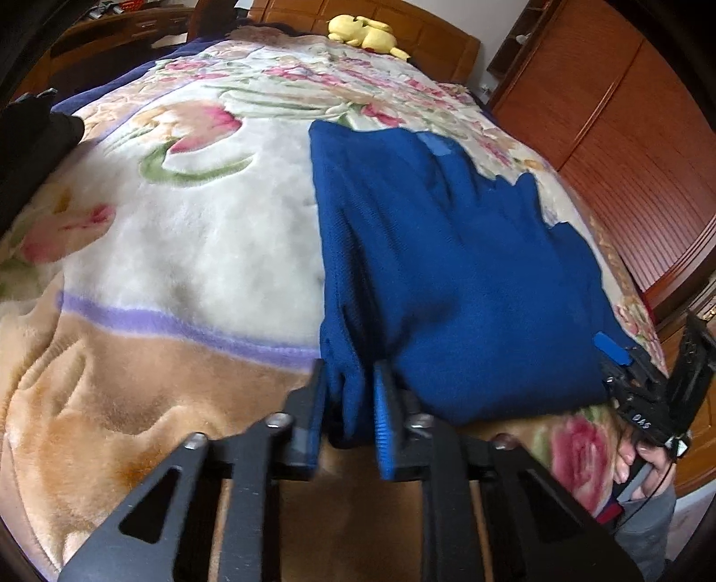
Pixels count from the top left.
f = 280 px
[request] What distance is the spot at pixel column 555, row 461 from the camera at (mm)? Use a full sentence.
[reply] Judging by eye, the spot at pixel column 555, row 461 is 119 mm from the camera.
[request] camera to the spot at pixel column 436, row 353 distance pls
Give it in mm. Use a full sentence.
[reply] Along the camera's viewing axis, the spot at pixel column 436, row 353 is 117 mm out.
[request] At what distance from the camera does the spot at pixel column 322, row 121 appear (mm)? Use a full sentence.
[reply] The camera sees the spot at pixel column 322, row 121 at a depth of 229 mm.
